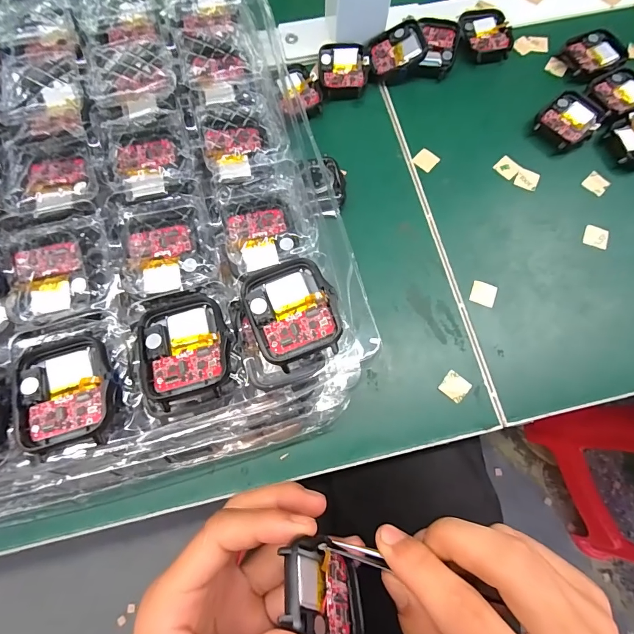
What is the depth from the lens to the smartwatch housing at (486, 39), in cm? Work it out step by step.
Opposite edges: (460, 36), (513, 36)
True size across the line of sight: about 4.2 cm
Apparent size = 513 - 460 = 53 px
Focal length: about 370 px
Depth = focal length * true size / apparent size = 370 * 4.2 / 53 = 29.3 cm
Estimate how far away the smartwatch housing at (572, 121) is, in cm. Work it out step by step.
Opposite edges: (596, 105), (556, 152)
True size across the line of sight: about 4.6 cm
Apparent size = sqrt((596 - 556)^2 + (152 - 105)^2) = 62 px
Depth = focal length * true size / apparent size = 370 * 4.6 / 62 = 27.5 cm
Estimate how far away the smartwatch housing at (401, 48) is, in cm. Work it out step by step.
Opposite edges: (400, 23), (399, 83)
True size across the line of sight: about 4.7 cm
Apparent size = sqrt((400 - 399)^2 + (83 - 23)^2) = 60 px
Depth = focal length * true size / apparent size = 370 * 4.7 / 60 = 29.0 cm
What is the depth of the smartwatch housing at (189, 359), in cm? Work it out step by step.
Opposite edges: (170, 299), (170, 410)
True size across the line of sight: about 5.0 cm
Apparent size = 410 - 299 = 111 px
Depth = focal length * true size / apparent size = 370 * 5.0 / 111 = 16.7 cm
